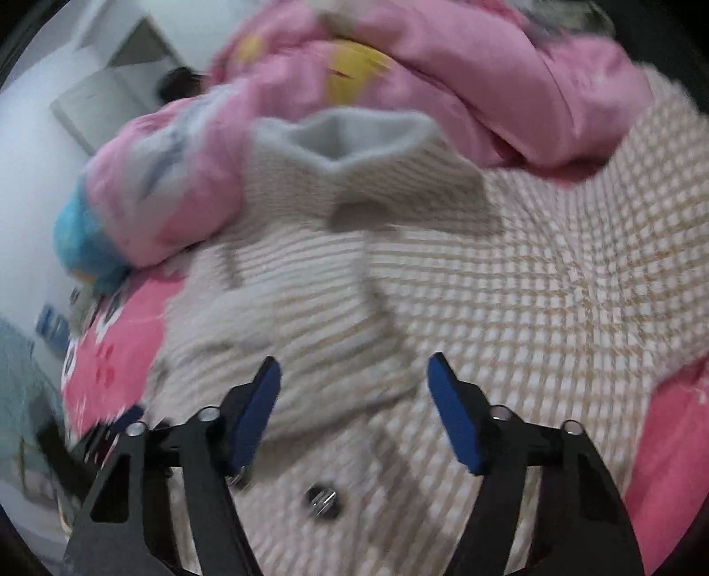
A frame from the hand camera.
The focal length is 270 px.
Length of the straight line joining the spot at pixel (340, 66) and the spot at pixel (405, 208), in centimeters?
16.4 cm.
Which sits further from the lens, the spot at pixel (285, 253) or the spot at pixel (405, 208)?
The spot at pixel (285, 253).
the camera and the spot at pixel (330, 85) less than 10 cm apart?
Nope.
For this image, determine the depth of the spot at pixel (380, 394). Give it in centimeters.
15.1 cm.
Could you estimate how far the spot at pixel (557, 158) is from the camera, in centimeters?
20.0 cm.
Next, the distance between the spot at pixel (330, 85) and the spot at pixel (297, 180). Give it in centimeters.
10.7 cm.
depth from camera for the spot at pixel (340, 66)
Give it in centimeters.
20.3 cm.
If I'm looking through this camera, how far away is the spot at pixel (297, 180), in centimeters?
25.2 cm.
